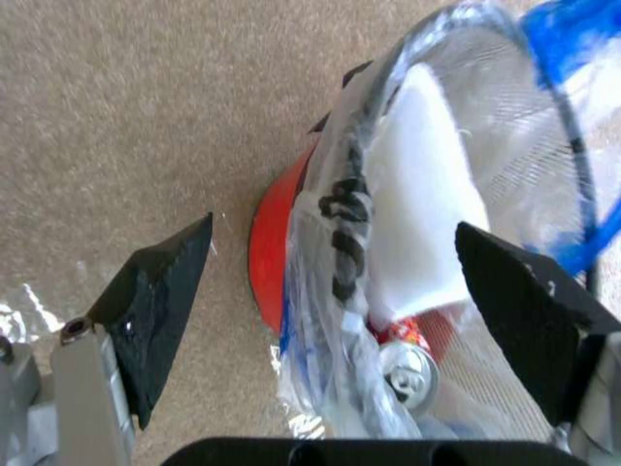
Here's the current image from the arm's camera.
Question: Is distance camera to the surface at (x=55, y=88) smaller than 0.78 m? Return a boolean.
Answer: true

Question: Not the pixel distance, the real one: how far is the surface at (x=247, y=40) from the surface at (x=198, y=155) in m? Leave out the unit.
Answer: 0.131

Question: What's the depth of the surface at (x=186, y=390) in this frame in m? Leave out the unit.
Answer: 0.373

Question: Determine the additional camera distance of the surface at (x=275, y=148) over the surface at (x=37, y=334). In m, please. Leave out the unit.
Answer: 0.107

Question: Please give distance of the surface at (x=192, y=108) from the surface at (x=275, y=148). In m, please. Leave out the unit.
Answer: 0.105

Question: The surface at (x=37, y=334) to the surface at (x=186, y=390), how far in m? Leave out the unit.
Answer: 0.152

